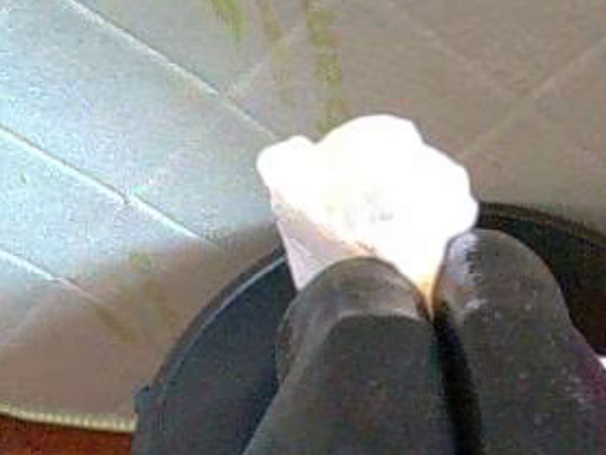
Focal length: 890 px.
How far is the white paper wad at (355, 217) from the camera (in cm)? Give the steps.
Actual span ≈ 2.5 cm
Opposite edges: (283, 242), (470, 179)
Span in pixels = sqrt((470 - 283)^2 + (242 - 179)^2) = 197 px
Depth = focal length * actual span / span in pixels = 890 * 2.5 / 197 = 11.3 cm
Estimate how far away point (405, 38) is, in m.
0.402
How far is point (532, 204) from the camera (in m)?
0.484
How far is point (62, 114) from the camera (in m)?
0.466
